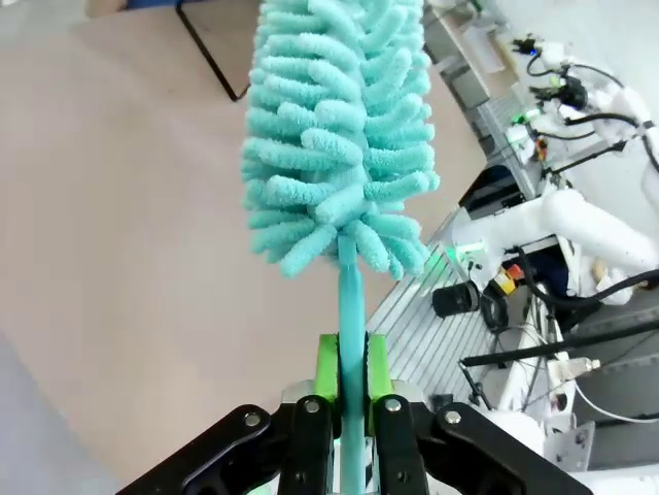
Q: Camera distance of the fluffy teal duster located at (340, 133)? Roughly is fine. Reply in plain English.
A: It's 4 inches away.
Q: I'd like the distance from the camera to the surface at (113, 28). Roughly is fine. Reply in plain English.
A: 16 inches, roughly.
Q: distance the surface at (113, 28) and the surface at (81, 216)
Roughly is fine. Reply in plain English.
A: My estimate is 11 inches.
Q: Has the surface at (598, 405) got more than 200 inches of space between it and the camera? (yes/no)
A: No.
